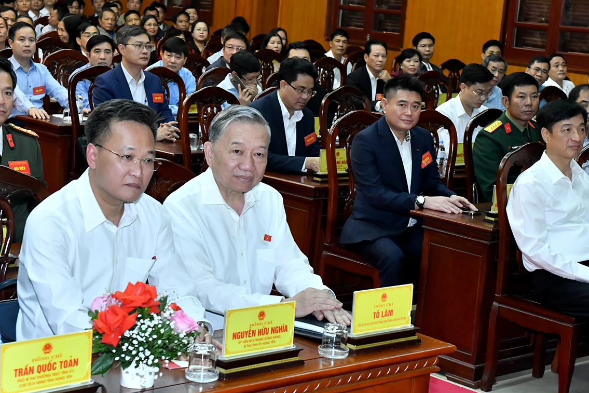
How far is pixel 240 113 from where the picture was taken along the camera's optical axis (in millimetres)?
2455

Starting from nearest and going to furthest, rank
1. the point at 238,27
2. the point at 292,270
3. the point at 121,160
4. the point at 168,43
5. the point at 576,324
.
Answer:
1. the point at 121,160
2. the point at 292,270
3. the point at 576,324
4. the point at 168,43
5. the point at 238,27

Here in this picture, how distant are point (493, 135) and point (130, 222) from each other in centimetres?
240

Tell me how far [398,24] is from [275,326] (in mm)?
8304

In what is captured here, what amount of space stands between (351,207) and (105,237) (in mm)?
1999

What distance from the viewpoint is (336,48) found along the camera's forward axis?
8.90 metres

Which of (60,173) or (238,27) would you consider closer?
(60,173)

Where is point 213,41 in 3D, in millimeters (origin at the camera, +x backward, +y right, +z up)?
(-9362, -796, 1523)

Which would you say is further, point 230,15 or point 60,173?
point 230,15

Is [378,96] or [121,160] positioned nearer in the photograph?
[121,160]

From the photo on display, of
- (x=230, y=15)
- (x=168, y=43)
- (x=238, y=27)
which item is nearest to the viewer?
(x=168, y=43)

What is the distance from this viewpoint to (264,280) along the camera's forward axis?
261 centimetres

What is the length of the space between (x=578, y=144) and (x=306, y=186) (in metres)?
1.21

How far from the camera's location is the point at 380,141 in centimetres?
382

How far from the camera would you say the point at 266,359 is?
180cm

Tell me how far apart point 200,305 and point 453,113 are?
134 inches

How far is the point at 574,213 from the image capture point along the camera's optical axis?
3502mm

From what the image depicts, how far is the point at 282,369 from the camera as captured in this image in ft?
5.94

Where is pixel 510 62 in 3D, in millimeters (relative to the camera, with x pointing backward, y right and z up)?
(-8848, 2002, 1239)

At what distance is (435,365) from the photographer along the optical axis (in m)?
2.07

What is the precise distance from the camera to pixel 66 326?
203 cm

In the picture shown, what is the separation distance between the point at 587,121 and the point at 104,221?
2099 millimetres

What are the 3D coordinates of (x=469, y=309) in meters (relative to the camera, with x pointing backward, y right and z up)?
(-3.62, 0.67, -0.43)
